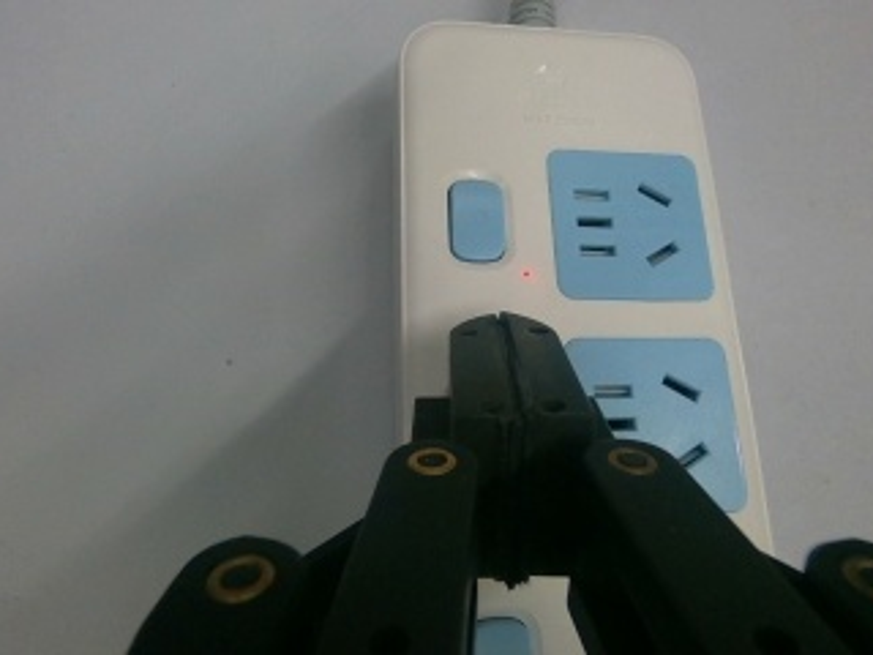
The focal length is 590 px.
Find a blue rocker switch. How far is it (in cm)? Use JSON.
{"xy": [476, 216], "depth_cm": 12.4}
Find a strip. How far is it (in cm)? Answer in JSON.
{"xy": [576, 176], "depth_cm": 12.9}
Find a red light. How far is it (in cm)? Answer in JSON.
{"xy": [527, 274], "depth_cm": 12.2}
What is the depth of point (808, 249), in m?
0.166
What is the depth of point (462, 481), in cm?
6.9
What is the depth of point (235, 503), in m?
0.129
